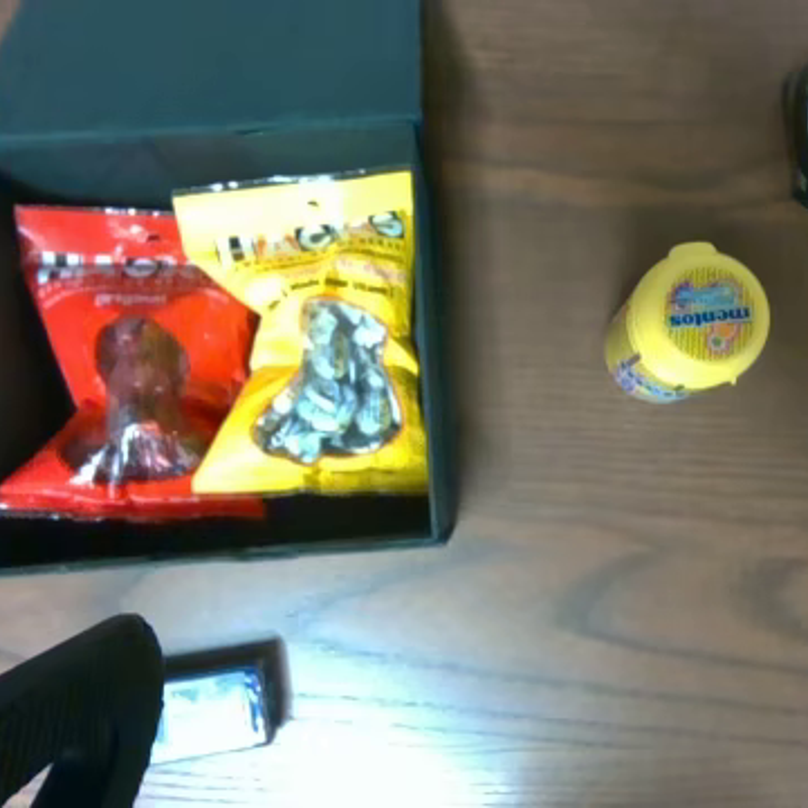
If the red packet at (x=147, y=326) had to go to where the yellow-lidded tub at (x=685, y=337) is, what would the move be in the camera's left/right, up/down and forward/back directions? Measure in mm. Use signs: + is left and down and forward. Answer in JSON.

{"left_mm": -232, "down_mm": 8, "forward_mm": -34}

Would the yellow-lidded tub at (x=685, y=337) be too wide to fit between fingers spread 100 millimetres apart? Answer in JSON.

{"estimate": false}

